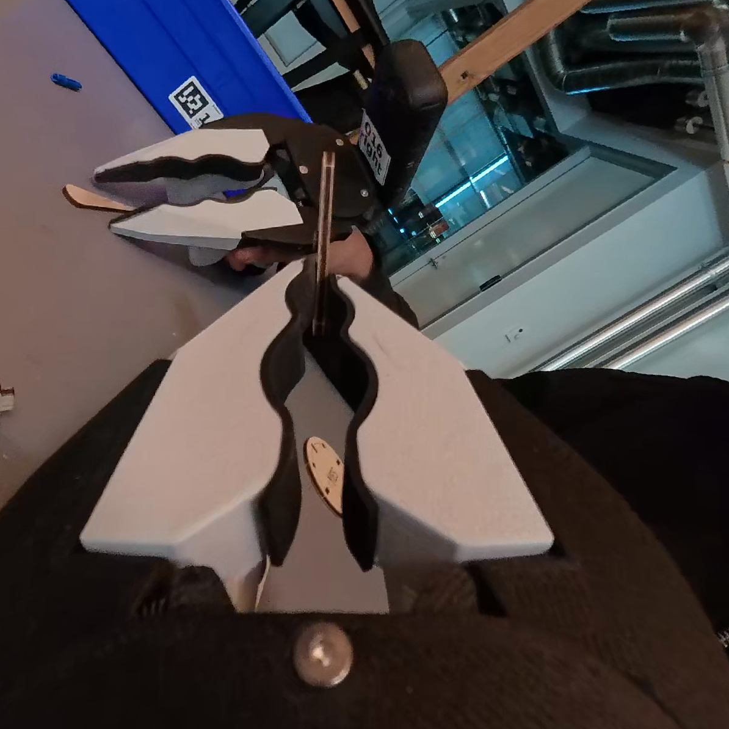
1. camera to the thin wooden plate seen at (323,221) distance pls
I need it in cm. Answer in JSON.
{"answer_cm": 16.7}
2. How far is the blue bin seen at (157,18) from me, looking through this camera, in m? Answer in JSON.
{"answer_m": 0.358}
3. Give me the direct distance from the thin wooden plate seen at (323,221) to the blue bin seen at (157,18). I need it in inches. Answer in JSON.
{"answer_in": 13.2}
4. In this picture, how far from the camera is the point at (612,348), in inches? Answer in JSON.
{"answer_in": 124.0}
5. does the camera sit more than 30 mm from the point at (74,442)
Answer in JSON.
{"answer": true}
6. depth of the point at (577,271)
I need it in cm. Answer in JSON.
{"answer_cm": 313.9}
